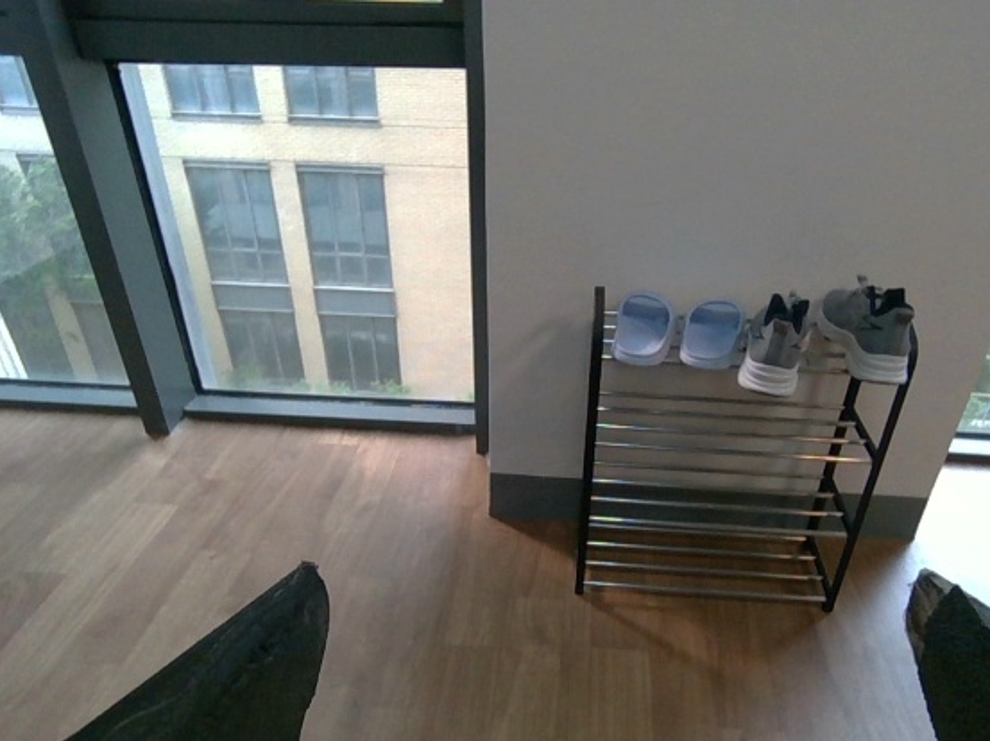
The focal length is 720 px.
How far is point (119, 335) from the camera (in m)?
1.676
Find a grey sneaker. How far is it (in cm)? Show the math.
Position in the image: (776, 340)
Edges: (765, 393), (786, 301)
Apparent size = sqrt((786 - 765)^2 + (393 - 301)^2) = 94 px
Actual size ≈ 14.8 cm
Depth = focal length * actual size / apparent size = 720 * 14.8 / 94 = 113.4 cm
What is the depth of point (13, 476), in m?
1.585
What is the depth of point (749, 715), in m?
1.031
